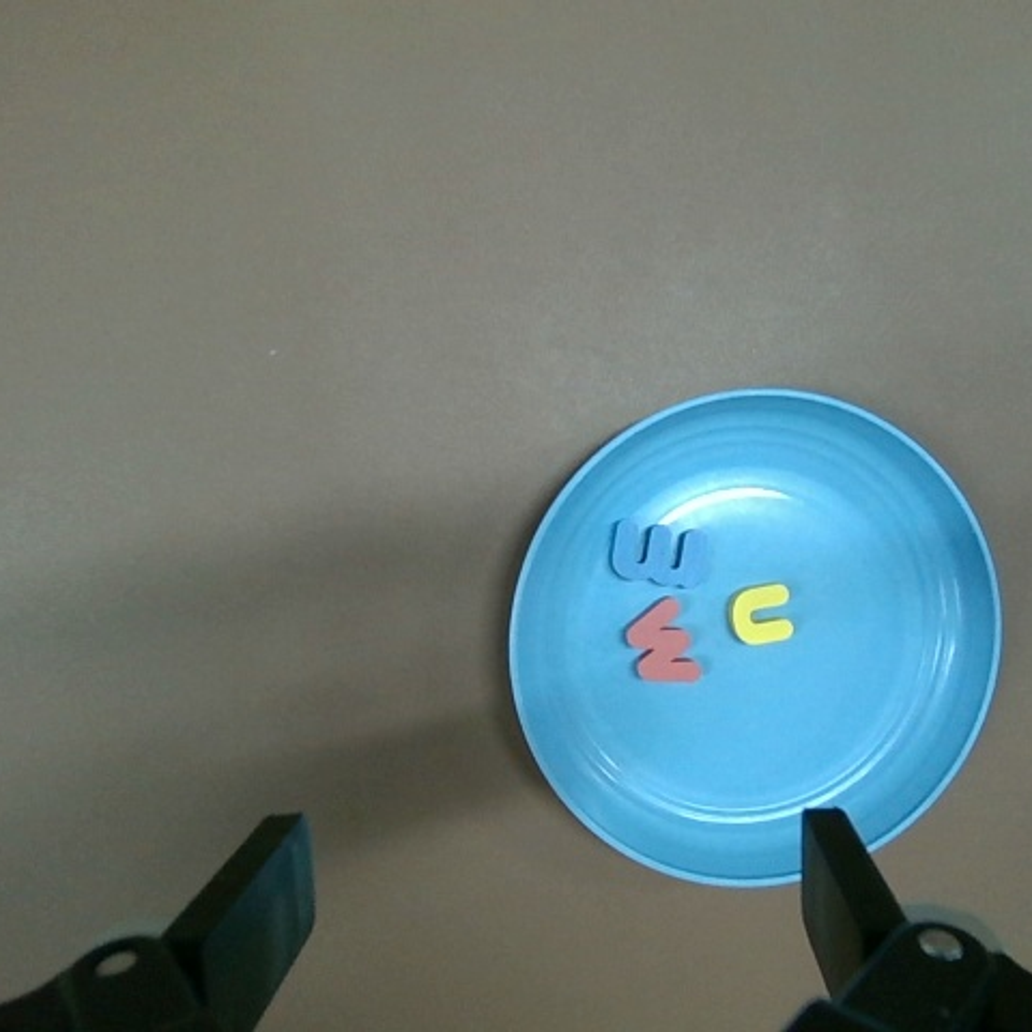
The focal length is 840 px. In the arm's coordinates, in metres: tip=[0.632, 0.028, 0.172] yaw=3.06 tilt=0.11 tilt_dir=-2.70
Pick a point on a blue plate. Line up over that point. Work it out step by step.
Blue plate: pixel (753, 635)
Spot straight below the gripper: (543, 648)
Offset right in the image ~ 0.084 m
Offset up in the image ~ 0.001 m
Image right, in the arm's axes = (cos(yaw), sin(yaw)) = (cos(3.06), sin(3.06)) = (-0.997, 0.082)
Image up, in the arm's axes = (-sin(yaw), cos(yaw)) = (-0.082, -0.997)
Move = offset right * image right + offset up * image up = 0.084 * (-0.997, 0.082) + 0.001 * (-0.082, -0.997) = (-0.084, 0.006) m
New position = tip + move = (0.632, 0.028) + (-0.084, 0.006) = (0.548, 0.034) m
Length of the move = sqrt((-0.084)**2 + 0.006**2) = 0.084 m
Lined up before moving (within 0.02 m)? 0.084 >= 0.02, so no
